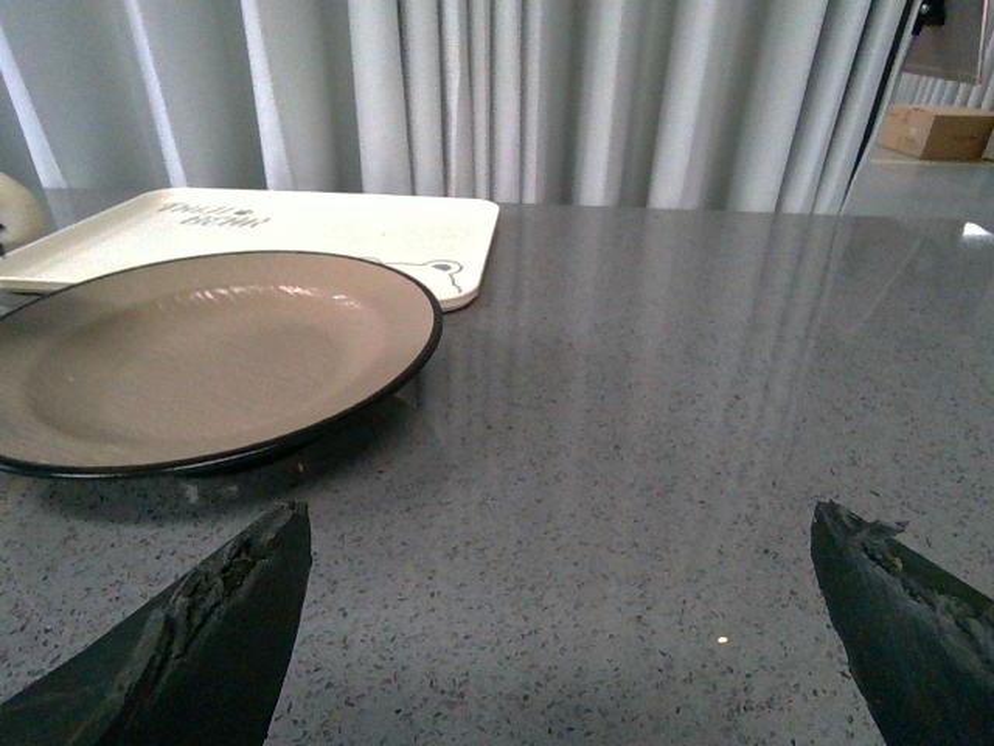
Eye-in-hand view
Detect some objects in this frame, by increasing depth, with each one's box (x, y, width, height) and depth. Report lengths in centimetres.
brown plate: [0, 252, 441, 225]; 33.3 cm
cream tray: [0, 188, 499, 123]; 56.7 cm
white curtain: [0, 0, 913, 213]; 68.1 cm

